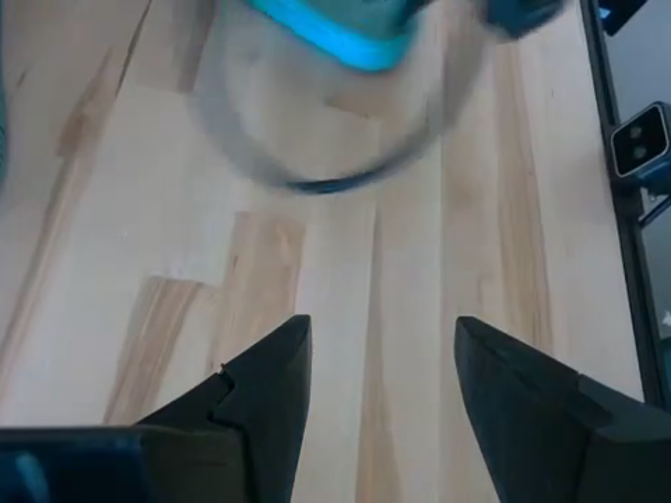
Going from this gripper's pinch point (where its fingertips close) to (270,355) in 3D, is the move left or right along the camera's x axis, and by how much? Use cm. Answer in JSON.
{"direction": "left", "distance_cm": 2.4}

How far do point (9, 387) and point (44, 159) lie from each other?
13.1cm

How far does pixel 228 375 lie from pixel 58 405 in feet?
0.668

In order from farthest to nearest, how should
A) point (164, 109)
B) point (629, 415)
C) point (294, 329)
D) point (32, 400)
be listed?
1. point (164, 109)
2. point (32, 400)
3. point (294, 329)
4. point (629, 415)

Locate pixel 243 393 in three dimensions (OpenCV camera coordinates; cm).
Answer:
(-1.4, 2.1, 6.7)

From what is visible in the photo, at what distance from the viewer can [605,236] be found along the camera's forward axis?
33.8 cm

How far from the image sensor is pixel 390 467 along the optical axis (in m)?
0.248

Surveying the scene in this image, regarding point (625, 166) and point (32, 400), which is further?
point (625, 166)

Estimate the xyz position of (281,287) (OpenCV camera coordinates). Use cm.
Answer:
(-3.2, 2.1, 27.2)

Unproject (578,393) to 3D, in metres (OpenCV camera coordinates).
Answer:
(0.036, 0.021, 0.066)

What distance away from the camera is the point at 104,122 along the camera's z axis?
0.945ft

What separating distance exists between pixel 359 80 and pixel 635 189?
0.227 metres

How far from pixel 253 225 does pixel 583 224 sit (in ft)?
0.805

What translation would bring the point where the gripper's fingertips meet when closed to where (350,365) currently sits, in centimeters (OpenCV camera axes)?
(-0.4, 4.6, 15.5)

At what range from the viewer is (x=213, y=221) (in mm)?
278

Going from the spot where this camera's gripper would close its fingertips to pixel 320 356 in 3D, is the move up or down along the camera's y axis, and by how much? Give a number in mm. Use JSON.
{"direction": "down", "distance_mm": 41}

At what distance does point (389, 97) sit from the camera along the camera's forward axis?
1.131 ft

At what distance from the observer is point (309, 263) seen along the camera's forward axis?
0.924ft

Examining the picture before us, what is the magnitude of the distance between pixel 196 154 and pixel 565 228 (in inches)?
10.56

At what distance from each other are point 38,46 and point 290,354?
0.325m

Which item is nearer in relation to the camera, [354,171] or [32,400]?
[32,400]

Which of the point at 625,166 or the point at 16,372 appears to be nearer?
the point at 16,372

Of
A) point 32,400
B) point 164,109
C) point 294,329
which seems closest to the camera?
point 294,329

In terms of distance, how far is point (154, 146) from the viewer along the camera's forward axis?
28.9cm

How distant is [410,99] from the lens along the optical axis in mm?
348

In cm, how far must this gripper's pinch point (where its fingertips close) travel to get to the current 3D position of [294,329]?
2.5

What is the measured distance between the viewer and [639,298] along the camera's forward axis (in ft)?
1.062
